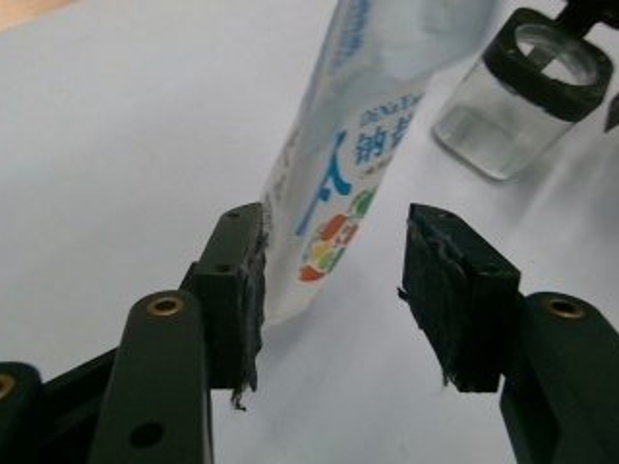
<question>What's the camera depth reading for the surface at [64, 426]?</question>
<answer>roughly 6.1 cm</answer>
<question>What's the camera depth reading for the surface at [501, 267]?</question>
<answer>roughly 7.6 cm</answer>
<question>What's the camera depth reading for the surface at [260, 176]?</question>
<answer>roughly 26.0 cm</answer>
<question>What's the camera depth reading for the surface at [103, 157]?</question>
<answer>roughly 23.8 cm</answer>
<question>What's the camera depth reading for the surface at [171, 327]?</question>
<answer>roughly 6.7 cm</answer>
